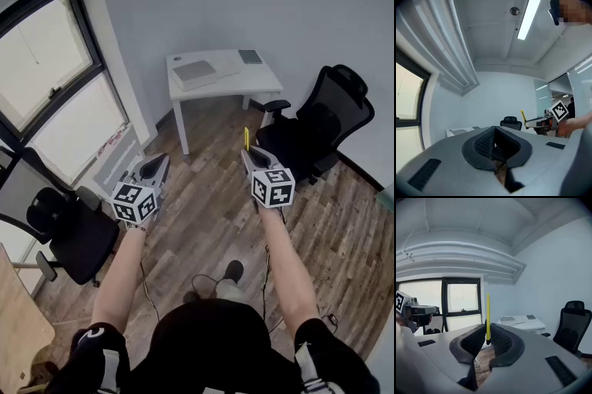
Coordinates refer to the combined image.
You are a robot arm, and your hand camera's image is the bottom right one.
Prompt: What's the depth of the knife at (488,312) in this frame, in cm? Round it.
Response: I'd say 11 centimetres.

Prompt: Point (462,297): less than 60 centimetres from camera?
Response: No

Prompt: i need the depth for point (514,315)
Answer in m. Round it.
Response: 1.67 metres, roughly.

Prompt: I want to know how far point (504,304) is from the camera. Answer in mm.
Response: The depth is 1527 millimetres.

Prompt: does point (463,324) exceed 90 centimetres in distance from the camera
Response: Yes

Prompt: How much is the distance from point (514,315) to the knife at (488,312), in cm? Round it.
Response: It's about 177 centimetres.

